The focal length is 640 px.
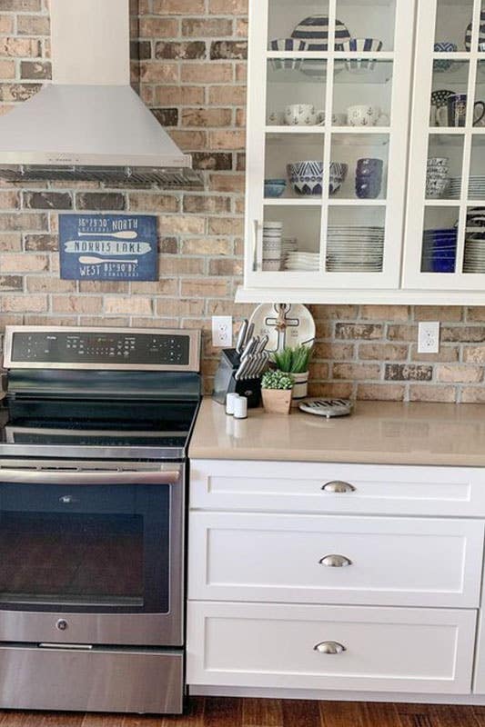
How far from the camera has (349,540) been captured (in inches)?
72.7

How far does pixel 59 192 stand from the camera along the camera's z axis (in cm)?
231

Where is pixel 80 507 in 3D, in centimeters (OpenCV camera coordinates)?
(-45, 40, 180)

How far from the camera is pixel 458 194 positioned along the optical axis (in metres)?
2.04

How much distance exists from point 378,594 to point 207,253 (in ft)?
4.20

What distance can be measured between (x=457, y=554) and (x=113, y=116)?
1.65m

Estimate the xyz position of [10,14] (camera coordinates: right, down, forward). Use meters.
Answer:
(-0.80, -1.20, 2.21)

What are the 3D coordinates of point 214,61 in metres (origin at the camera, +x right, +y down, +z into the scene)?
(-0.10, -1.05, 2.23)

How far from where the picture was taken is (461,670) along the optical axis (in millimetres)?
1900

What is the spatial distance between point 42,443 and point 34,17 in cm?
148

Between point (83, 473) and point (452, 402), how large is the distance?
1.38m

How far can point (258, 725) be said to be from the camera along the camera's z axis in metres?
1.90

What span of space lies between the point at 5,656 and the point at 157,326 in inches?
46.2

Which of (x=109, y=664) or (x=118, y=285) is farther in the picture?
(x=118, y=285)

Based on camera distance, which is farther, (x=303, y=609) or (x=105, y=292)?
(x=105, y=292)

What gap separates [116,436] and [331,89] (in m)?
1.25

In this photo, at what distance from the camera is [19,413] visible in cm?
213

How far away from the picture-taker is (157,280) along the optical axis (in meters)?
2.35

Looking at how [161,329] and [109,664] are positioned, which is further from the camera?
[161,329]

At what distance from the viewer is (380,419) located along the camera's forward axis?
214cm

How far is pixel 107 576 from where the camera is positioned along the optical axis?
1.83 meters
